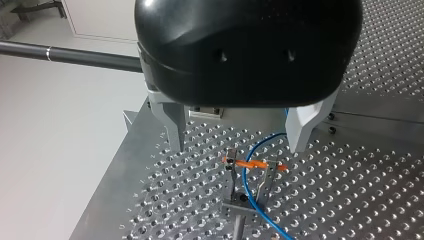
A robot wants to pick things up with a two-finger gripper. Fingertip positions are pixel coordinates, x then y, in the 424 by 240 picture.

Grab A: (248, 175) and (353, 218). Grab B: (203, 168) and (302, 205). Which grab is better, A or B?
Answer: B

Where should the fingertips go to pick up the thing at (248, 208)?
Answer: [[208, 178], [293, 204]]

